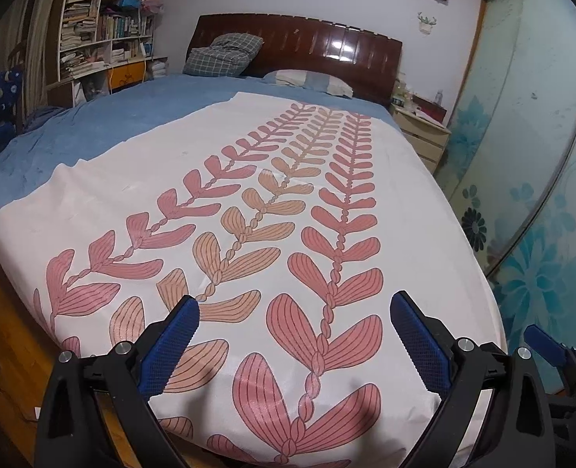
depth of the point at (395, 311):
4.1 inches
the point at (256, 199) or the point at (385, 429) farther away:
the point at (256, 199)
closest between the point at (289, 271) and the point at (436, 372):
the point at (436, 372)
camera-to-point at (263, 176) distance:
16.7 inches
